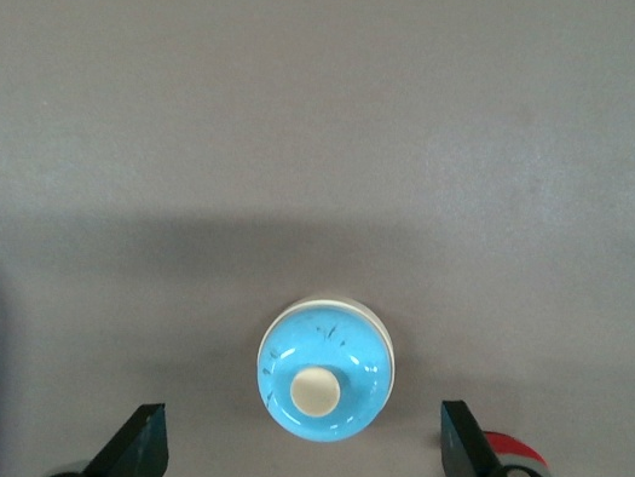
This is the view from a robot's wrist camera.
distance camera the surface at (457, 26)
Use a full sentence. Answer: In camera coordinates, the surface at (457, 26) has a depth of 212 mm.
What's nearer the camera in this picture, the blue bell located at (325, 369) or the surface at (113, 421)? Use a full sentence. Answer: Measured from the camera, the closer of the blue bell located at (325, 369) and the surface at (113, 421) is the blue bell located at (325, 369).
Along the viewing direction, how far away is the surface at (329, 361)? Use a full sentence. Answer: The distance from the camera to the surface at (329, 361) is 189 mm.
Give me the depth of the surface at (102, 61). Use a full sentence. Answer: The camera is separated from the surface at (102, 61) by 233 mm.
If you stretched a string from the blue bell located at (325, 369) straight to the surface at (271, 390), how long would it be? Use a full sentence. Answer: The actual distance between the blue bell located at (325, 369) and the surface at (271, 390) is close to 27 mm.
What's the depth to the surface at (271, 390)? Use a full sentence. Answer: Looking through the camera, the surface at (271, 390) is about 194 mm away.
From this vantage point, how far off is the surface at (578, 19)? Use a full sentence. Answer: The distance between the lens and the surface at (578, 19) is 205 mm.
Determine whether the surface at (330, 72) is located at a distance greater than 300 mm from the camera. Answer: No.
